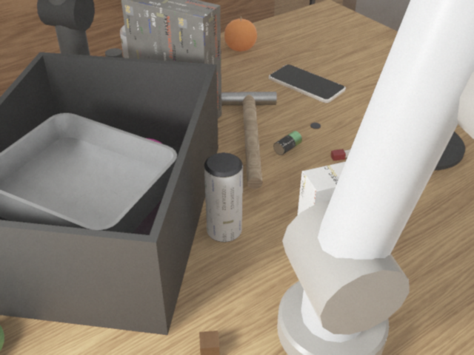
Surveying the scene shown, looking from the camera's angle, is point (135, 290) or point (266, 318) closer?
point (135, 290)

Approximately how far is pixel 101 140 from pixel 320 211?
37.7cm

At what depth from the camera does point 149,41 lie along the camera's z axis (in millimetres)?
996

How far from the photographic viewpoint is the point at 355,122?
107.9 cm

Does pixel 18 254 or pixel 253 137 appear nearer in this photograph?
pixel 18 254

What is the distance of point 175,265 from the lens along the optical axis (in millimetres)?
714

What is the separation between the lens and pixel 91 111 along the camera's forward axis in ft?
3.235

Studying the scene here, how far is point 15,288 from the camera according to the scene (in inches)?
27.10

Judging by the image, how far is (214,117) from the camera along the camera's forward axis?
3.057 feet

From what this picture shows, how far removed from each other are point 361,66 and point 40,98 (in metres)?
0.693

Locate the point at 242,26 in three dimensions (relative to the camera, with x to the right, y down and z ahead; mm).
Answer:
(12, -339, 1255)

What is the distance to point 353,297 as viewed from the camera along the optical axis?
1.897ft

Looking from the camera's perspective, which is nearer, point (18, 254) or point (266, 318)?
point (18, 254)

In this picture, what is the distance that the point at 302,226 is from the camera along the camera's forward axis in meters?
0.631

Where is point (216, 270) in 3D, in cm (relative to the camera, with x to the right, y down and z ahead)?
(-2.9, 13.2, 79.2)

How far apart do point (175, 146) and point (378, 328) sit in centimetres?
49.9

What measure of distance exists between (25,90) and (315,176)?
0.492 m
